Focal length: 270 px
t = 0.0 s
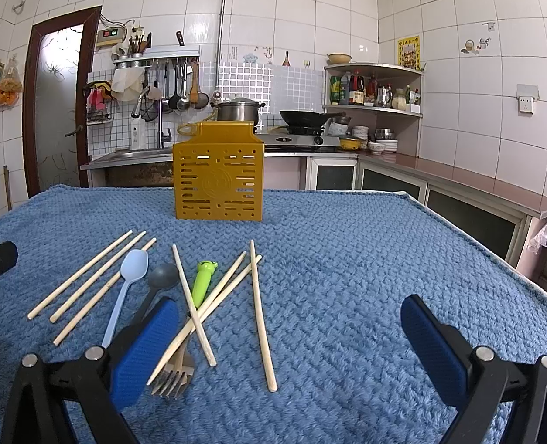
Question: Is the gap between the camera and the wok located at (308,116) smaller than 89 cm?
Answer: No.

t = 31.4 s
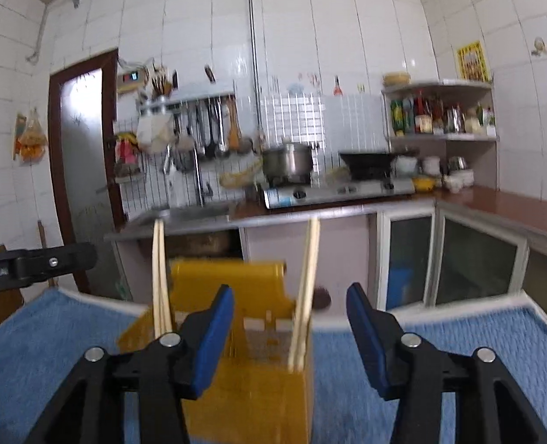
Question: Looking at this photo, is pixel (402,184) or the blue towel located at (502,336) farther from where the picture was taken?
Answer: I'd go with pixel (402,184).

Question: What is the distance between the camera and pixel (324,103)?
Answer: Around 153.3 cm.

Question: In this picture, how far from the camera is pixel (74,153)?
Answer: Roughly 149.2 cm.

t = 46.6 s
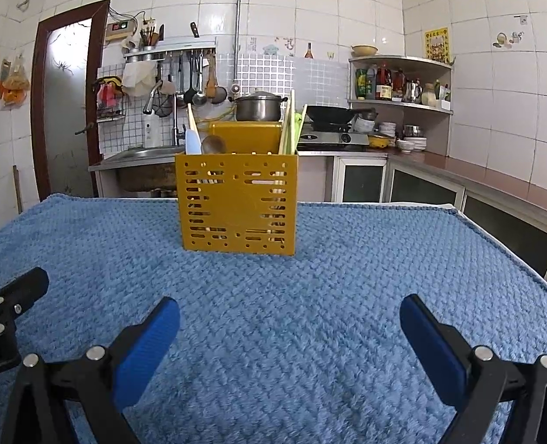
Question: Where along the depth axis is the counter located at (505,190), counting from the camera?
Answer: 71.4 cm or so.

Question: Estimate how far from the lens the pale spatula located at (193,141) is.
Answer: The camera is 35.1 cm from the pale spatula located at (193,141).

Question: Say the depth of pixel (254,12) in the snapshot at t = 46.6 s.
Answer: About 139.4 cm.

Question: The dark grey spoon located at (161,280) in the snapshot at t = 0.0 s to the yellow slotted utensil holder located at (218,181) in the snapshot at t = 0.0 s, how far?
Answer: Straight line: 21.3 cm.

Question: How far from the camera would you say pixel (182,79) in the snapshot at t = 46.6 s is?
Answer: Roughly 142.2 cm.

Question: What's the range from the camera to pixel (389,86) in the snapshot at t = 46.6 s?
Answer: Pixel (389,86) in the snapshot at t = 46.6 s sits about 153.1 cm away.

